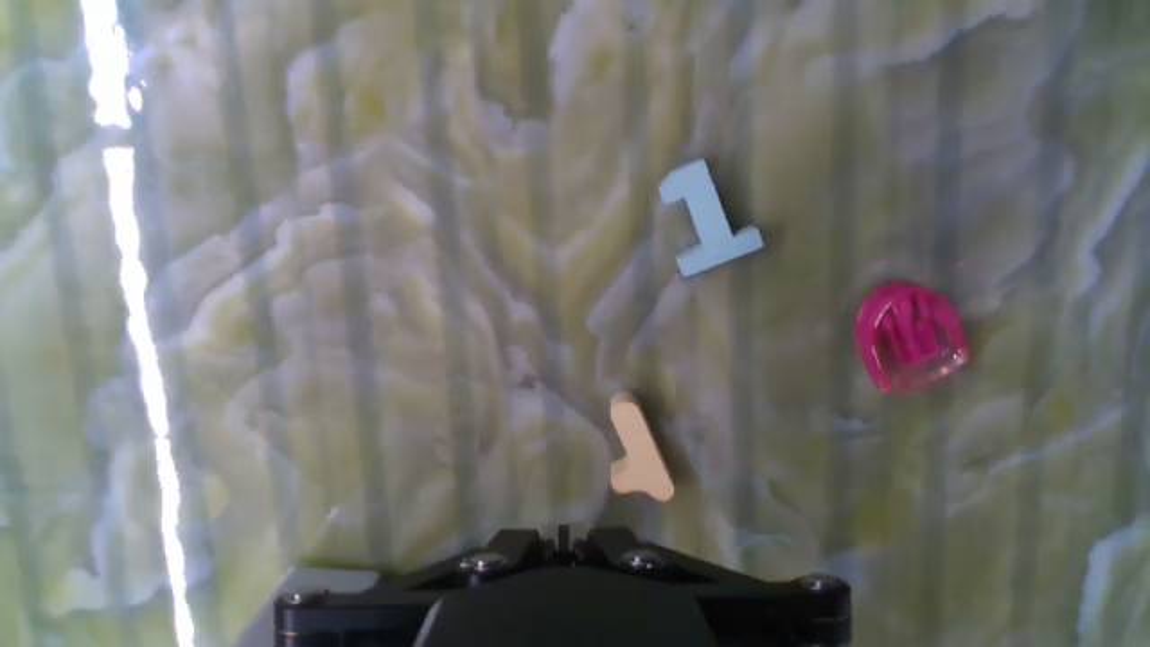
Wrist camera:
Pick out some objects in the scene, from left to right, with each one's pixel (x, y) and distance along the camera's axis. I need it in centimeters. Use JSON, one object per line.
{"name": "orange wooden piece", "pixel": [642, 468], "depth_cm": 32.8}
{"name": "light blue number one", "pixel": [692, 184], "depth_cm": 30.5}

